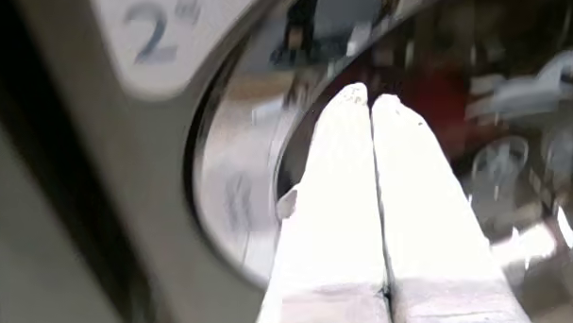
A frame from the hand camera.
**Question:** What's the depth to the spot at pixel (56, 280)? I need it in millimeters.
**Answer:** 611 mm.

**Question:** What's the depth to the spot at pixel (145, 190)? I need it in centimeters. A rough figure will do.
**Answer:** 51 cm.

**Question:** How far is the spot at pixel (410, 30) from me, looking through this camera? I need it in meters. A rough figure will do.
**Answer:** 0.45 m.

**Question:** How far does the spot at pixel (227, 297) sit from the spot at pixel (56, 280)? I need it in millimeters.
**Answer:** 175 mm.

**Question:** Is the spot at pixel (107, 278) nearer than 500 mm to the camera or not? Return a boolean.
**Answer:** False

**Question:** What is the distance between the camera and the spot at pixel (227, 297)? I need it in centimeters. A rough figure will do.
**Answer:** 67 cm.

